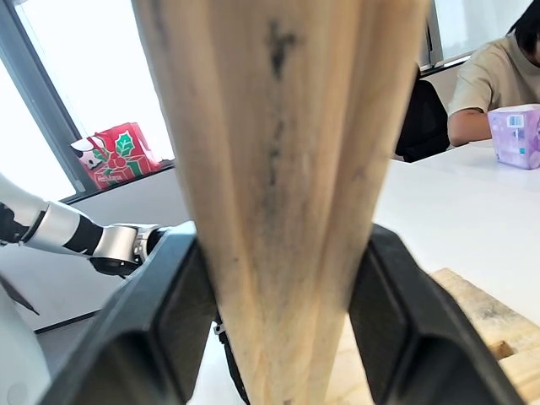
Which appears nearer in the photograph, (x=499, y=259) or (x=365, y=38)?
(x=365, y=38)

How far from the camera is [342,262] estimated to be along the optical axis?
6.9 cm

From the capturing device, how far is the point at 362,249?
0.067 meters

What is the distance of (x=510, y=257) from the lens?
1.027 ft

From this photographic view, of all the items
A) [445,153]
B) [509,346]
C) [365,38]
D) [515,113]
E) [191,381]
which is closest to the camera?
[365,38]

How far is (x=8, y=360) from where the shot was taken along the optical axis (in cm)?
21.8

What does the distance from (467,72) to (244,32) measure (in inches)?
42.76

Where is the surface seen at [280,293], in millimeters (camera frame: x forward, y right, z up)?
(74, 2, -23)

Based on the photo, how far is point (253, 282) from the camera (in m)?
0.072

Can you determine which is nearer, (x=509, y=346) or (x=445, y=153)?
(x=509, y=346)

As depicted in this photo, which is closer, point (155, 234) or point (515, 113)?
point (155, 234)

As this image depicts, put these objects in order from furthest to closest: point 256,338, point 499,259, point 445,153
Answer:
point 445,153, point 499,259, point 256,338

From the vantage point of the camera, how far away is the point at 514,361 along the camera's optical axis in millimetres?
186

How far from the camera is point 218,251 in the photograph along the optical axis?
0.067 metres

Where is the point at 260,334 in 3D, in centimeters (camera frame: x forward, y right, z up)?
(8.6, -0.5, -4.0)

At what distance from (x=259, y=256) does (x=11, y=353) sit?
11.88 inches

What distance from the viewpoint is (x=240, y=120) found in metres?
0.050

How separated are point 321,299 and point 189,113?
6.1cm

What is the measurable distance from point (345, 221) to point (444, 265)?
354 mm

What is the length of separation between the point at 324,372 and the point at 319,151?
0.091 metres

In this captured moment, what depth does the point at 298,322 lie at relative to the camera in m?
0.082

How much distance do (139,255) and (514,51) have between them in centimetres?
116.6

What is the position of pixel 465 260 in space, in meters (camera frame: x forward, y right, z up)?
(0.337, 0.251, -0.060)
